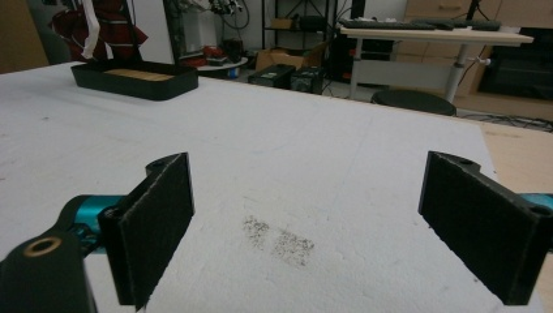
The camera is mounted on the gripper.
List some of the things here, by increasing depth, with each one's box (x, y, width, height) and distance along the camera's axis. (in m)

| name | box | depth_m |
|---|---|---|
| white desk | [0, 65, 550, 247] | 0.219 |
| black tray | [72, 60, 126, 40] | 0.443 |
| black round stool | [372, 90, 84, 26] | 1.106 |
| black keyboard | [411, 18, 90, 13] | 1.399 |
| black keyboard | [339, 20, 97, 10] | 1.407 |
| white desk | [340, 27, 193, 76] | 1.797 |
| cardboard box | [256, 42, 71, 30] | 2.678 |
| cardboard box | [270, 18, 23, 11] | 2.884 |

